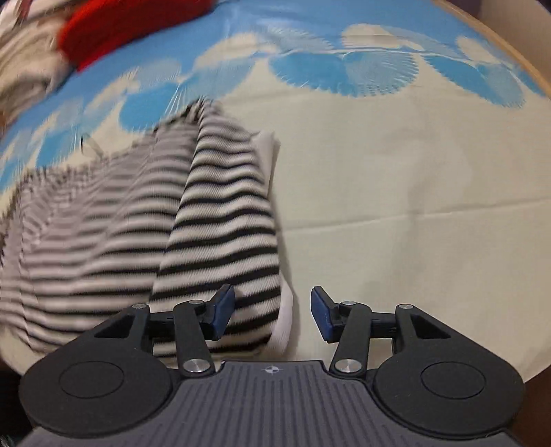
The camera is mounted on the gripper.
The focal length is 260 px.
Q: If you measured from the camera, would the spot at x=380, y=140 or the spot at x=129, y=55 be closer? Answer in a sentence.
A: In the depth comparison of the spot at x=380, y=140 and the spot at x=129, y=55, the closer one is the spot at x=380, y=140.
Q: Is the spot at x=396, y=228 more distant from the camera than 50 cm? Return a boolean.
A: false
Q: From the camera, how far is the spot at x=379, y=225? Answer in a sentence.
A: From where the picture was taken, the spot at x=379, y=225 is about 22.4 cm away.
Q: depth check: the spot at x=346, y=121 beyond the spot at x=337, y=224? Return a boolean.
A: true
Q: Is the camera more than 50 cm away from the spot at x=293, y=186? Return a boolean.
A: false
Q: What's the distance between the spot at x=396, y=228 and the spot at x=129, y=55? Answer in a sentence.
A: From the spot at x=396, y=228 to the spot at x=129, y=55 it is 82.8 cm.
